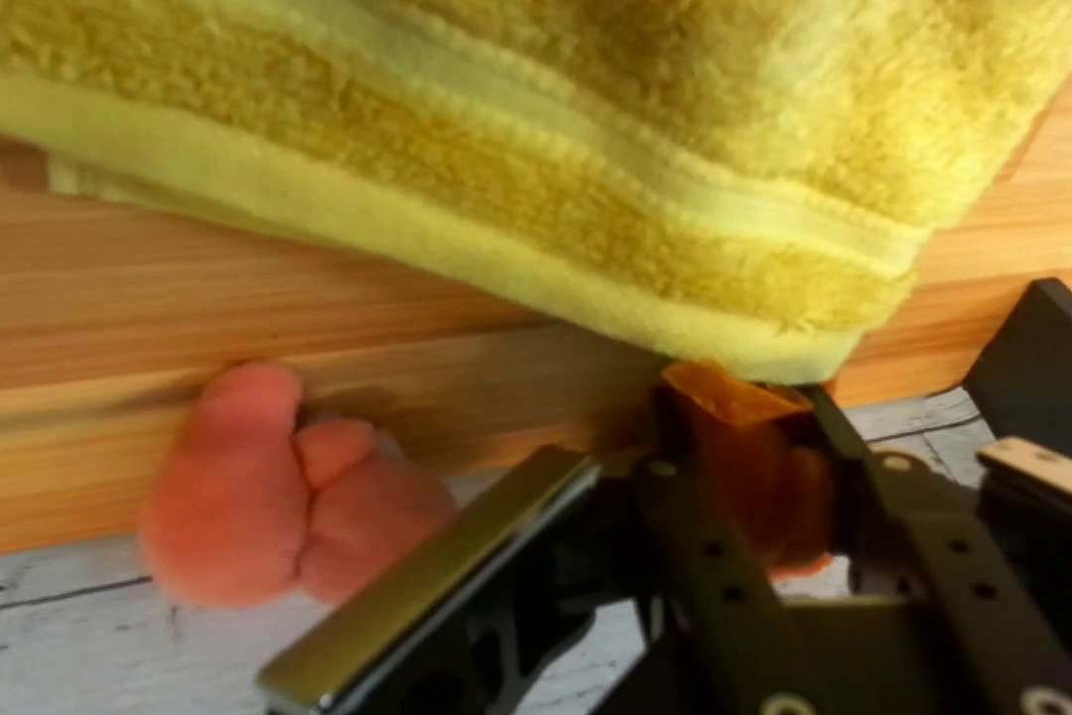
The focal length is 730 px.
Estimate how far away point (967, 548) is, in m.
0.097
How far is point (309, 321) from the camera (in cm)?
13.8
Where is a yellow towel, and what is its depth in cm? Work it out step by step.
Position in the image: (588, 179)
Endpoints: (57, 191), (983, 191)
Span in the image = 983 - 57 = 926 px
Real span ≈ 14.8 cm
Distance from the camera = focal length × real span / span in the image = 730 × 14.8 / 926 = 11.7 cm
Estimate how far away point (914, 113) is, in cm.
11.6
